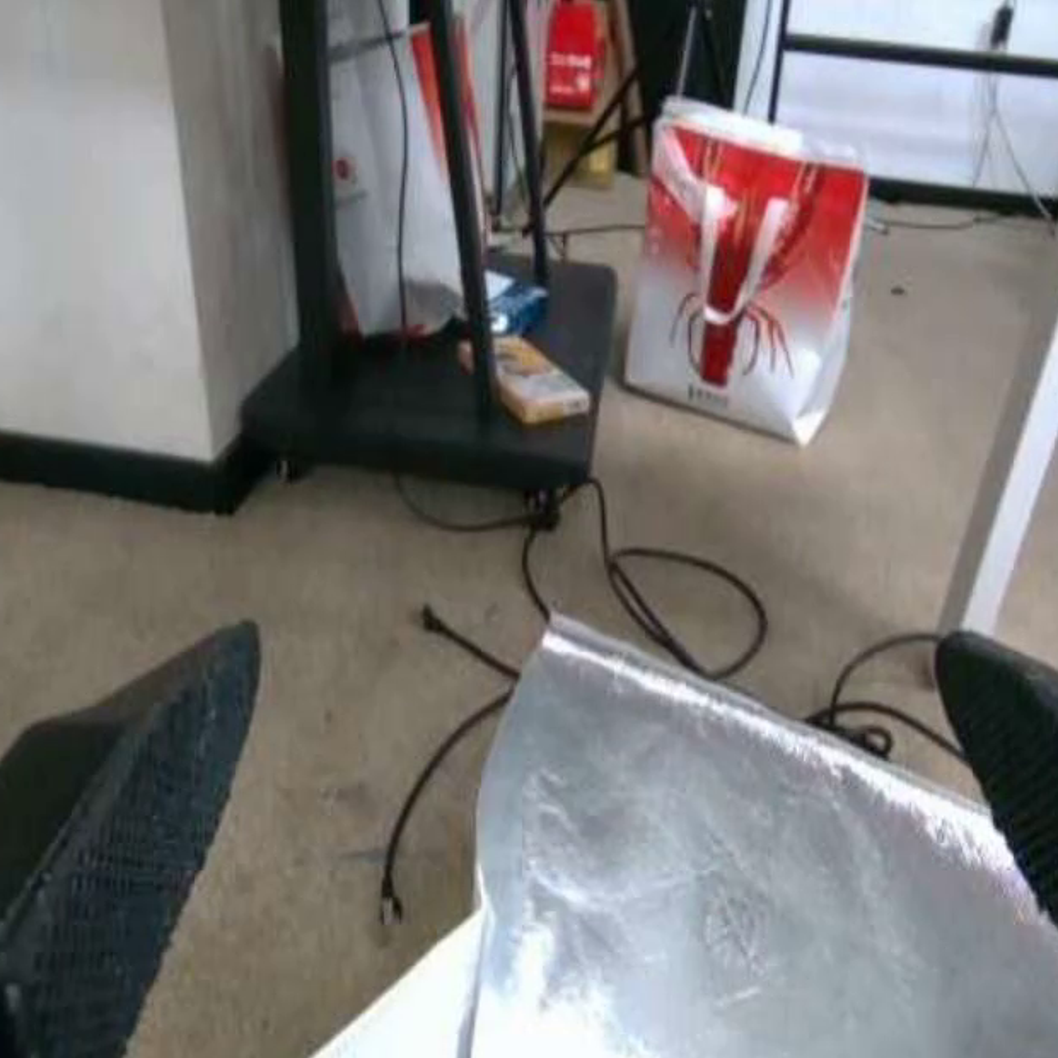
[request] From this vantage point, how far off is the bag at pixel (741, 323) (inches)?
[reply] 46.4 in
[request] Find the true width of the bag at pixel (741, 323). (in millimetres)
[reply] 294 mm
